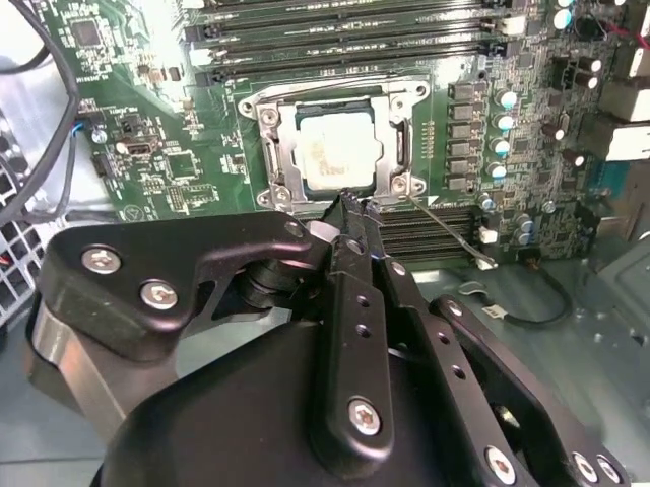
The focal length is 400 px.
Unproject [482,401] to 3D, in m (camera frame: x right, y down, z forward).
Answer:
(0.031, 0.031, 0.078)

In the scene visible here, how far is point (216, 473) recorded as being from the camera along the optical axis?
52mm

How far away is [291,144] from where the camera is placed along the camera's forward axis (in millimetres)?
222

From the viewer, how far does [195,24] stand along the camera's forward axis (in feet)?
0.61

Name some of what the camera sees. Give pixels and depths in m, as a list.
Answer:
- thin lever (447, 227): 0.254 m
- motherboard (152, 152): 0.233 m
- cpu cover (388, 132): 0.219 m

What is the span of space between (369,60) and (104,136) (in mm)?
153

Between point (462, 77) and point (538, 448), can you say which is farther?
point (462, 77)

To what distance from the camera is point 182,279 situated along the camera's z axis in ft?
0.25

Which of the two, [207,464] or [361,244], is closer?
[207,464]

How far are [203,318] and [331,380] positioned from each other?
0.04 metres

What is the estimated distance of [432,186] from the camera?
9.54 inches

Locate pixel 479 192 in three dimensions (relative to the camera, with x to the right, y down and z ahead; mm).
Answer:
(95, -30, 244)

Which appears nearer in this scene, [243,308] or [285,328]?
[285,328]

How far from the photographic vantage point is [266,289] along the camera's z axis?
4.20 inches

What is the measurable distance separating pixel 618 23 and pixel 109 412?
0.26 metres

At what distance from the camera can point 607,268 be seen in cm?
21.4

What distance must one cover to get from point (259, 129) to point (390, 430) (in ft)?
0.62

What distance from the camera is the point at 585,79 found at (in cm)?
20.0
